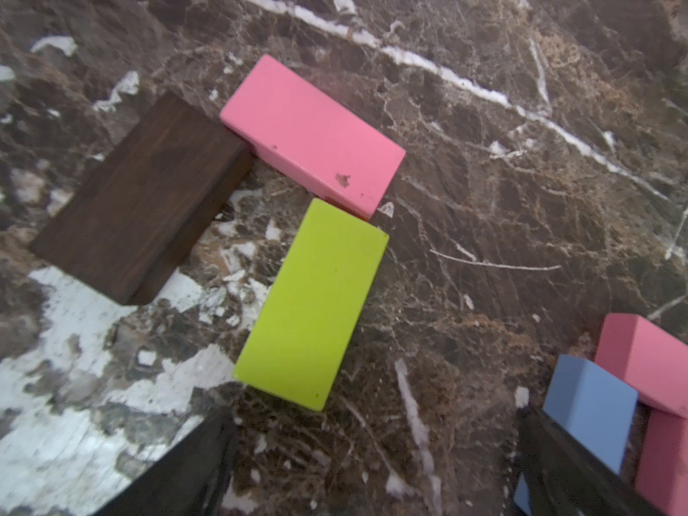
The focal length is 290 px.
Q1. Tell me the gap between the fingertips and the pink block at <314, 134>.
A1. 9.5 centimeters

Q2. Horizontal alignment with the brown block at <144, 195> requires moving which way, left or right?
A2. Left

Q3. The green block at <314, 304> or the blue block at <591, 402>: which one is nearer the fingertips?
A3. The green block

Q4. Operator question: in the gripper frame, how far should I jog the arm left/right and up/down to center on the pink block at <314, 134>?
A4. 2.3 centimeters to the left, then 7.9 centimeters up

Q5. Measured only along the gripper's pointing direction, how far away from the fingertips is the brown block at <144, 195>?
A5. 2.3 centimeters

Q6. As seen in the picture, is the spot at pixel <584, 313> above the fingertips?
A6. Yes

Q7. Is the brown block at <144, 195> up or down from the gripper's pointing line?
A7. Up

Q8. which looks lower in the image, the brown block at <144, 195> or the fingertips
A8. The fingertips

